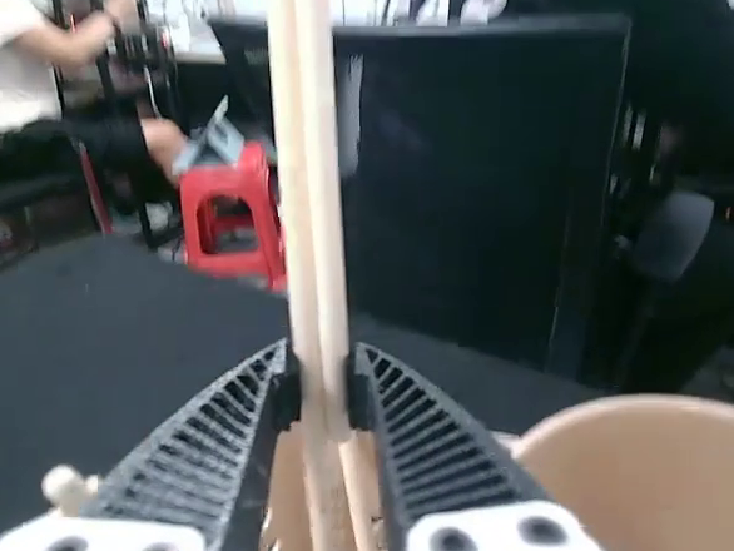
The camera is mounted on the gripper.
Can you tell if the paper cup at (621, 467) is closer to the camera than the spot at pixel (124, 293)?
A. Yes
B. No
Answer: A. Yes
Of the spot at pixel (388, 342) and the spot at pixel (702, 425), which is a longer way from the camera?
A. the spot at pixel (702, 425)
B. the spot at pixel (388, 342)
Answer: B. the spot at pixel (388, 342)
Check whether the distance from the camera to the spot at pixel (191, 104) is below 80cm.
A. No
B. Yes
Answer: A. No
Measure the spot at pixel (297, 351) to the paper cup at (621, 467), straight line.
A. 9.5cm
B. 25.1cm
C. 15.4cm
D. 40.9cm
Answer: A. 9.5cm
